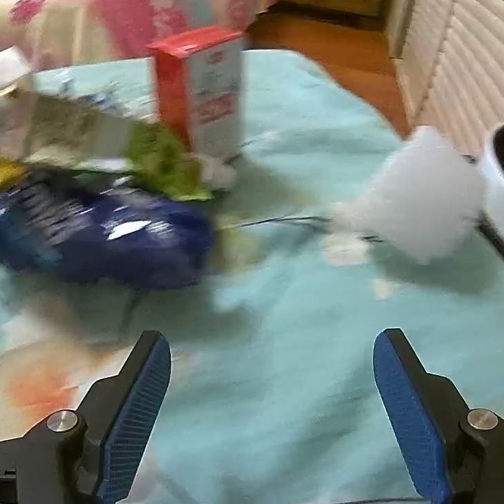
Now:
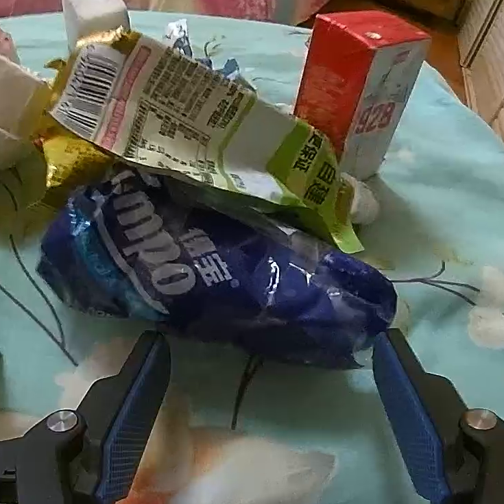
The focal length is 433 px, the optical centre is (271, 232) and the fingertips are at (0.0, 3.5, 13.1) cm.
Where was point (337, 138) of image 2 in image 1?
[184, 128]
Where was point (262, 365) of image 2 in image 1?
[145, 296]
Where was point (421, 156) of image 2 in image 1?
[285, 132]
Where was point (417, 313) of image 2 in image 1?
[270, 245]
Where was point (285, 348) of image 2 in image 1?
[141, 274]
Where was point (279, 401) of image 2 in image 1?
[155, 320]
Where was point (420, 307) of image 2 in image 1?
[272, 240]
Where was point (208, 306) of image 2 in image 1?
[81, 248]
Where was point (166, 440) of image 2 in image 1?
[73, 354]
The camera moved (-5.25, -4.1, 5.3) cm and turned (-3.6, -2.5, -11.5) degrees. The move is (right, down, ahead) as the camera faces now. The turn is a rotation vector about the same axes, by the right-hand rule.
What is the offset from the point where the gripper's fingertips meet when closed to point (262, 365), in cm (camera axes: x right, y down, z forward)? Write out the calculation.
Match in image 1: (145, 296)
Lens distortion: small
With the camera's turn undone = (145, 296) rotated by (3.6, 2.5, 11.5) degrees = (158, 244)
Parallax in y = 244 - 365 = -121 px
Pixels from centre = 244 - 232 = 12 px
Depth = (focal length · move down - pixels from centre · move ahead) / parallax = (433 · (-4.1) - 12 · 5.3) / (-121) = (-1775.3 - 63.6) / (-121) = -1838.9 / (-121) = 15.2 cm
Right of the camera ≈ -0.4 cm
Down from the camera ≈ 4.8 cm
From the fingertips = (right, down, depth) - fingertips = (-0.4, 4.8, 15.2) - (0.0, 3.5, 13.1) = (-0.4, 1.3, 2.1) cm
Between the fingers? no
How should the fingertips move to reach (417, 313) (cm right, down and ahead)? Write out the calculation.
Match in image 1: (270, 245)
Lens distortion: too large to triangulate
Depth by eye ≈ 17.8 cm
Right of the camera ≈ 6.3 cm
Down from the camera ≈ 3.5 cm
From the fingertips = (right, down, depth) - fingertips = (6.3, 3.5, 17.8) - (0.0, 3.5, 13.1) = (6.3, 0.0, 4.7) cm
Between the fingers? no
